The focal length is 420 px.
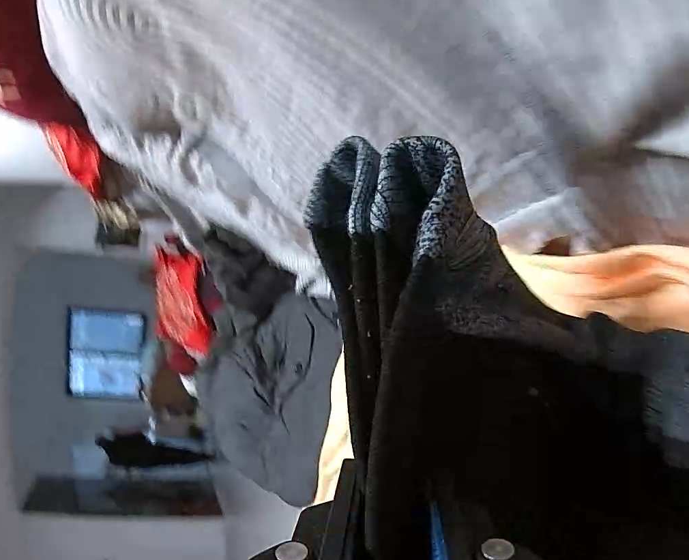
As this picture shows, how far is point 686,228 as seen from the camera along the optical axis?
8.30 inches

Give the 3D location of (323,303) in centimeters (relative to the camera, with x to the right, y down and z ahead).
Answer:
(-3.9, 4.3, 78.6)

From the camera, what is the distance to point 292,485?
29.14 inches

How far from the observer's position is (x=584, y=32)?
0.493 feet

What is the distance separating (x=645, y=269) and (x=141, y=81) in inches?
20.89

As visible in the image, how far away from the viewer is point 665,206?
0.682 ft

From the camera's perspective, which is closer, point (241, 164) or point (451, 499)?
point (451, 499)

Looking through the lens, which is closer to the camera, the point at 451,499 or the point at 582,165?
the point at 451,499

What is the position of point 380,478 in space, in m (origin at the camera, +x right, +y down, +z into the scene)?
(0.007, 0.044, 0.085)

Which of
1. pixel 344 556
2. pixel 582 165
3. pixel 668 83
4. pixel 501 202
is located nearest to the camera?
pixel 344 556

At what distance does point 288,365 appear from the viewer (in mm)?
835

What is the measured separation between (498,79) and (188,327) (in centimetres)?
147.2

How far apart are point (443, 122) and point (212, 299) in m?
1.317

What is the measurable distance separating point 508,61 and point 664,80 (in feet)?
0.283

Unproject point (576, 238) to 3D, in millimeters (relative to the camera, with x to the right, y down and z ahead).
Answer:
(182, -40, 298)

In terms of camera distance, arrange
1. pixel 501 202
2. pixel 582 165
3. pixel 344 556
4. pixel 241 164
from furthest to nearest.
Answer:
pixel 241 164 → pixel 501 202 → pixel 582 165 → pixel 344 556

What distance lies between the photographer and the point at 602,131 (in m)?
0.197

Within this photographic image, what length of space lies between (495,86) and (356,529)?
241 mm

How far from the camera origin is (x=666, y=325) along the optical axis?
0.248m

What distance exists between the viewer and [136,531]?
10.418 ft

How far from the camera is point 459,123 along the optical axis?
270mm

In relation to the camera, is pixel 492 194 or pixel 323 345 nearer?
pixel 492 194

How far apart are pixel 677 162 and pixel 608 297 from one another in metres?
0.151
